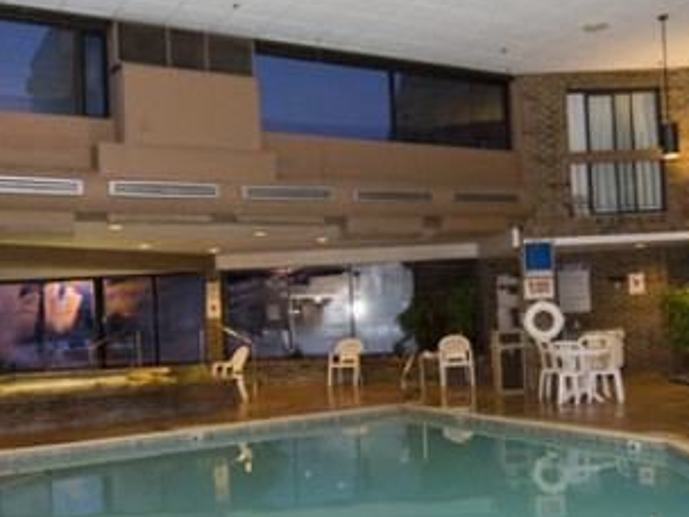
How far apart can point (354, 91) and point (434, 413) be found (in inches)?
163

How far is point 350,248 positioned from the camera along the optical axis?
15148 millimetres

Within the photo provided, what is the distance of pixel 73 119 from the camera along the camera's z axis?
9.17 meters

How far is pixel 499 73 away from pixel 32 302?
9.94m

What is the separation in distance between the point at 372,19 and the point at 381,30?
1.42 ft

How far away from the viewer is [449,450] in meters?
8.58

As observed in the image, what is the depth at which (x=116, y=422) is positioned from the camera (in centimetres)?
1121

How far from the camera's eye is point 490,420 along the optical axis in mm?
9441

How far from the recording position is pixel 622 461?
7333 millimetres

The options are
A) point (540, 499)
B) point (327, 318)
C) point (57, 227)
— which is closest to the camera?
point (540, 499)

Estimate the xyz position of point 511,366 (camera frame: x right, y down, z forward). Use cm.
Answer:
(238, 155, 1208)

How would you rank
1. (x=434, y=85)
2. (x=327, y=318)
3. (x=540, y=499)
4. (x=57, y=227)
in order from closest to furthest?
(x=540, y=499), (x=57, y=227), (x=434, y=85), (x=327, y=318)

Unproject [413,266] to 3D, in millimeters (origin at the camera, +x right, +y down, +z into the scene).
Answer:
(1274, 184, 15655)

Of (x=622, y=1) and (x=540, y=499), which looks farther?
(x=622, y=1)

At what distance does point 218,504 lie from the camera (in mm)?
6862

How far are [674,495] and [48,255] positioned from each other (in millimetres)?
10610

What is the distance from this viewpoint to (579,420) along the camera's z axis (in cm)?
896

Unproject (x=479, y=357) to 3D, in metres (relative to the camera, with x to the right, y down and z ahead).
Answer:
(2.33, 1.71, 14.62)

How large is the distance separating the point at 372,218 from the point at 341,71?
1.89 metres

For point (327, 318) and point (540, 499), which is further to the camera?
point (327, 318)

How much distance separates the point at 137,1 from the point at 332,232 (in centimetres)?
435

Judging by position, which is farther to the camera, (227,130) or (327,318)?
(327,318)

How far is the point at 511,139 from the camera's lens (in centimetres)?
1246
